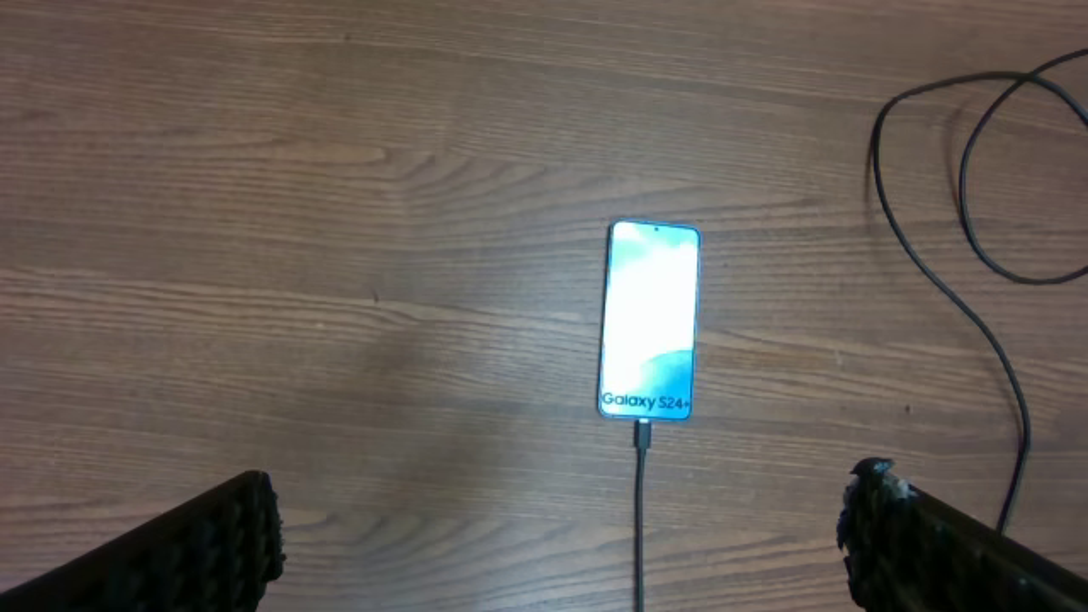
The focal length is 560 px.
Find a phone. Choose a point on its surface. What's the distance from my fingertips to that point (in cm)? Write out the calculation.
Where the fingertips would meet: at (540, 503), depth ≈ 9.5 cm
Phone: at (651, 283), depth ≈ 44.8 cm
Forward = object depth - fingertip depth = 44.8 - 9.5 = 35.3 cm
Right of the fingertips ≈ 8.7 cm
Down from the fingertips ≈ -5.3 cm
Straight-line distance = sqrt(forward^2 + right^2 + down^2) = sqrt(35.3^2 + 8.7^2 + (-5.3)^2) = 36.7 cm
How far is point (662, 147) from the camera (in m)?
0.469
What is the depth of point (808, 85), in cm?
48.9
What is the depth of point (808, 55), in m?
0.493
